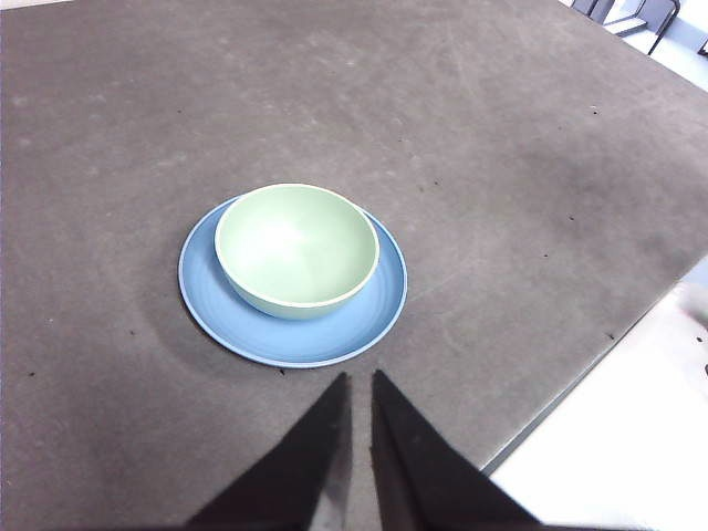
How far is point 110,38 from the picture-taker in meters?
0.653

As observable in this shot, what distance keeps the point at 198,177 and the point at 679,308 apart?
1.726 feet

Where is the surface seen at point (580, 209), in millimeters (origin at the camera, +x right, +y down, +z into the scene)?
(263, -68, 608)

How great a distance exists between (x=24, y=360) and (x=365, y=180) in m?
0.363

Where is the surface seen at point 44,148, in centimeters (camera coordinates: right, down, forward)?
(-32.3, -11.9, 51.3)

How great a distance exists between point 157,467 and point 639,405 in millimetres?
402

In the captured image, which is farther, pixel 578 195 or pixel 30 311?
pixel 578 195

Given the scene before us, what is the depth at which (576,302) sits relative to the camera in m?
0.513

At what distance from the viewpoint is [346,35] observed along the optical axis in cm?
77.3

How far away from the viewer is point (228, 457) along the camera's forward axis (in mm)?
360

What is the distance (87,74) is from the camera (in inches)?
23.60

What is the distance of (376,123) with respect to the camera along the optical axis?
644mm

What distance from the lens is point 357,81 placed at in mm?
699

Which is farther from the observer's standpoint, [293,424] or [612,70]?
[612,70]

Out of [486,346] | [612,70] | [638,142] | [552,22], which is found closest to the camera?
[486,346]

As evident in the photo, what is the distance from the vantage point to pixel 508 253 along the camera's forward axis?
21.22 inches

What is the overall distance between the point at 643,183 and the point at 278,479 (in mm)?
719

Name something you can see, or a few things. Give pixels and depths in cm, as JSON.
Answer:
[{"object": "blue plate", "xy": [377, 316], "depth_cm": 44.5}, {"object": "green bowl", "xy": [295, 249], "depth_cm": 47.9}]
